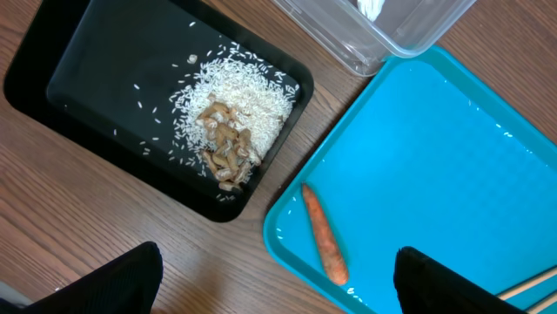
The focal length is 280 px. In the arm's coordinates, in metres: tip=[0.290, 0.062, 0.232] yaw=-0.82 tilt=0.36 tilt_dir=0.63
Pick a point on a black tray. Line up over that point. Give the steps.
Black tray: at (74, 73)
Spot straight below the gripper: (270, 168)
Offset right in the image ≈ -0.219 m
Offset up in the image ≈ 0.103 m
Image right, in the arm's axes = (cos(yaw), sin(yaw)) = (cos(-0.82), sin(-0.82)) = (0.682, -0.731)
Image up, in the arm's axes = (-sin(yaw), cos(yaw)) = (0.731, 0.682)
Move = offset right × image right + offset up × image up = -0.219 × (0.682, -0.731) + 0.103 × (0.731, 0.682) = (-0.074, 0.230) m
Goal = tip + move = (0.290, 0.062) + (-0.074, 0.230) = (0.216, 0.292) m
Length of the move = √((-0.074)² + 0.230²) = 0.242 m
Already lined up (within 0.02 m)? 0.242 ≥ 0.02, so no
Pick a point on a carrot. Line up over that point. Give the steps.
Carrot: at (329, 251)
Spot straight below the gripper: (270, 168)
Offset right in the image ≈ 0.068 m
Offset up in the image ≈ -0.095 m
Image right, in the arm's axes = (cos(yaw), sin(yaw)) = (cos(-0.82), sin(-0.82)) = (0.682, -0.731)
Image up, in the arm's axes = (-sin(yaw), cos(yaw)) = (0.731, 0.682)
Move = offset right × image right + offset up × image up = 0.068 × (0.682, -0.731) + (-0.095) × (0.731, 0.682) = (-0.023, -0.114) m
Goal = tip + move = (0.290, 0.062) + (-0.023, -0.114) = (0.267, -0.052) m
Length of the move = √((-0.023)² + (-0.114)²) = 0.116 m
Already lined up (within 0.02 m)? 0.116 ≥ 0.02, so no
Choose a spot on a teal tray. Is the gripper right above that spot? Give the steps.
Teal tray: at (430, 174)
Spot straight below the gripper: (270, 168)
Offset right in the image ≈ 0.192 m
Offset up in the image ≈ -0.008 m
Image right, in the arm's axes = (cos(yaw), sin(yaw)) = (cos(-0.82), sin(-0.82)) = (0.682, -0.731)
Image up, in the arm's axes = (-sin(yaw), cos(yaw)) = (0.731, 0.682)
Move = offset right × image right + offset up × image up = 0.192 × (0.682, -0.731) + (-0.008) × (0.731, 0.682) = (0.125, -0.146) m
Goal = tip + move = (0.290, 0.062) + (0.125, -0.146) = (0.415, -0.084) m
Length of the move = √(0.125² + (-0.146)²) = 0.192 m
Lined up (within 0.02 m)? 0.192 ≥ 0.02, so no
